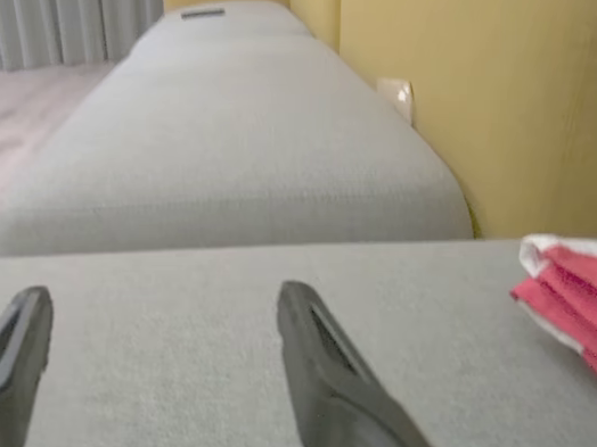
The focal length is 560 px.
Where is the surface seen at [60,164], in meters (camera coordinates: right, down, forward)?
(-0.296, -0.077, 0.669)

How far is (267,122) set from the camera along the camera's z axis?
2.517 feet

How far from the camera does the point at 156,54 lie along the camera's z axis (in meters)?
1.340

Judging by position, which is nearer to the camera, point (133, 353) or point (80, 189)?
point (133, 353)

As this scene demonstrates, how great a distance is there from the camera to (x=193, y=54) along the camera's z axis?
4.174 ft

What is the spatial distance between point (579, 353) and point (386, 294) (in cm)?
10.6

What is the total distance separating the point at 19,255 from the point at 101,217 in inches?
4.24

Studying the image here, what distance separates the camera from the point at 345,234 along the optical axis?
63.1cm

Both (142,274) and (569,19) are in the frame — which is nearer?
(142,274)

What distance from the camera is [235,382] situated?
0.274 metres

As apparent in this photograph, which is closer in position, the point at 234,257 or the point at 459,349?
the point at 459,349

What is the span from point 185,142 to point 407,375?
49.0 cm

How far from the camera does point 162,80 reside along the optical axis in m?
1.021

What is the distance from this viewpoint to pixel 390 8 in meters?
1.093

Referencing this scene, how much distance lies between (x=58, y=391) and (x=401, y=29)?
0.902 m

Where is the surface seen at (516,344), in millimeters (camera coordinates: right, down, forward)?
(111, 64, 323)

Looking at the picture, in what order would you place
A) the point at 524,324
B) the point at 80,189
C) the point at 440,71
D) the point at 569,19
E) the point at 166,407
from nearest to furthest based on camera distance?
the point at 166,407
the point at 524,324
the point at 569,19
the point at 80,189
the point at 440,71

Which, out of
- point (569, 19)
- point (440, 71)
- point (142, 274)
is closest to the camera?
point (142, 274)

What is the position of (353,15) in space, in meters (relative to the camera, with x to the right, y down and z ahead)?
(0.120, -0.484, 1.404)

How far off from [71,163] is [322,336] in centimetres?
64.4

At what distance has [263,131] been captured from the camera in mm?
739

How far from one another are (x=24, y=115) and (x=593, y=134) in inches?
92.74

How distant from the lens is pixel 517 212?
64.0cm
